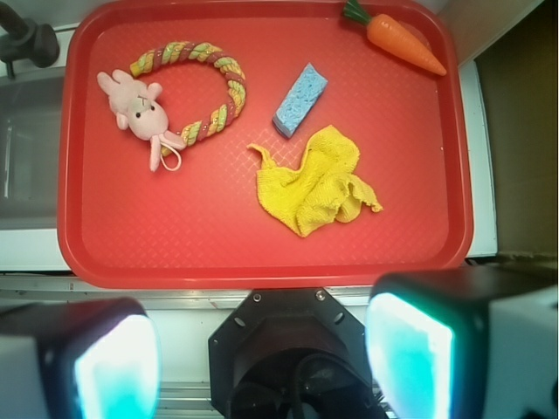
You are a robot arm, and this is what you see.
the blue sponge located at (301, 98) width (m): 0.026
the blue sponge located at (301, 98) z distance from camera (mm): 270
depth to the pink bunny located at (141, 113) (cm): 24.5
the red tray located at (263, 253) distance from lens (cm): 27.9
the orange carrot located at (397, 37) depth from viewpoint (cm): 27.9
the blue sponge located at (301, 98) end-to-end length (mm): 68
